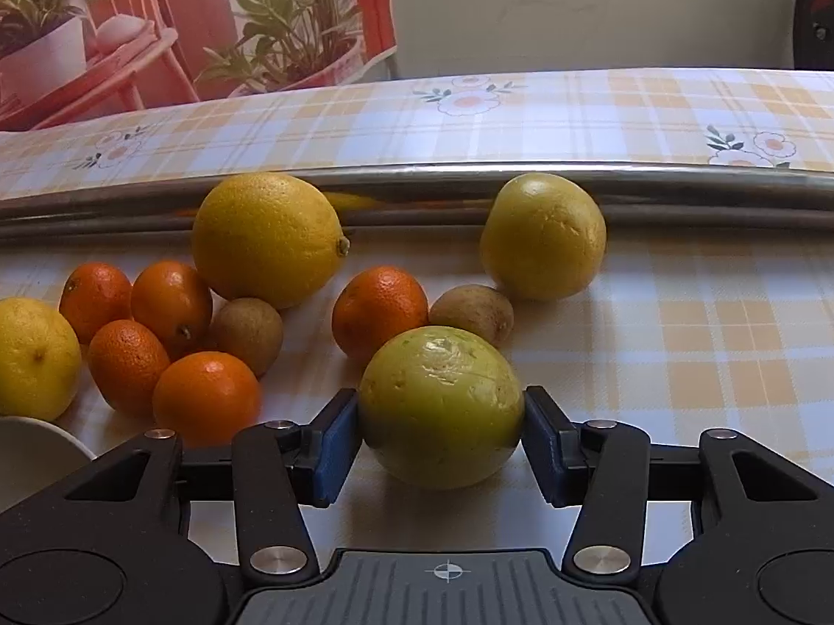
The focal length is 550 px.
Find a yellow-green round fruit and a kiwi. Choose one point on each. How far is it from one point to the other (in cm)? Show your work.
Yellow-green round fruit: at (439, 395), depth ~ 11.9 cm
Kiwi: at (476, 309), depth ~ 18.2 cm
Gap across the image ~ 1.9 cm
Depth gap = 18.2 - 11.9 = 6.3 cm
Straight-line distance = sqrt(gap across the image**2 + depth gap**2) = sqrt(1.9**2 + 6.3**2) = 6.6 cm
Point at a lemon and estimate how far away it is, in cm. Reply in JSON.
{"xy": [23, 352], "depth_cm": 16.4}
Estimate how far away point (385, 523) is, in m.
0.155
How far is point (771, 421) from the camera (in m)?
0.158
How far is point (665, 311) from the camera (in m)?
0.198
